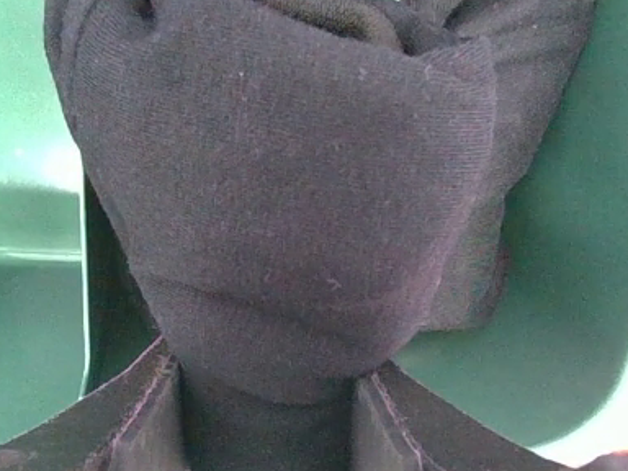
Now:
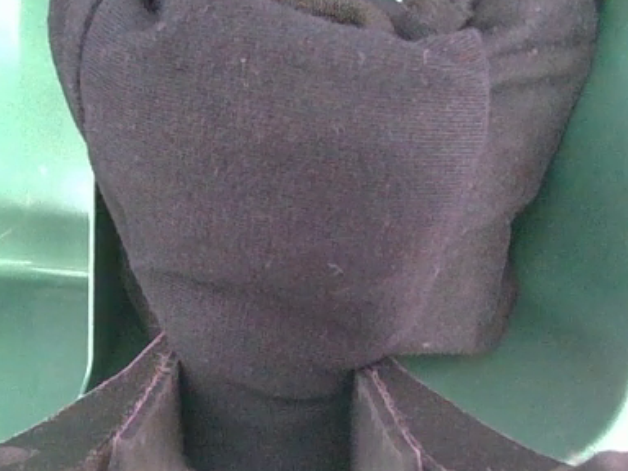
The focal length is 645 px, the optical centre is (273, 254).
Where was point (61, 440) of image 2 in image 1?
on the gripper
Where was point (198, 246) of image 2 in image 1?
moved
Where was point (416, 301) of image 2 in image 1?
moved
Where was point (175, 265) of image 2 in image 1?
moved
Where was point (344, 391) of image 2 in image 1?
on the gripper
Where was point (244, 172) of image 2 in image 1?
moved
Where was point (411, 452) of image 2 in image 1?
on the gripper
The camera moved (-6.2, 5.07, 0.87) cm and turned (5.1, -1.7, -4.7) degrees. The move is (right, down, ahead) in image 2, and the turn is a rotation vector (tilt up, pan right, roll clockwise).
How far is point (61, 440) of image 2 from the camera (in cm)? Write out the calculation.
Match in image 1: it moves with the camera, so can't triangulate
Depth ≈ 7.9 cm
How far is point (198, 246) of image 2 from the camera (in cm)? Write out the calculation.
Match in image 1: it moved, so can't triangulate
Depth ≈ 9.8 cm
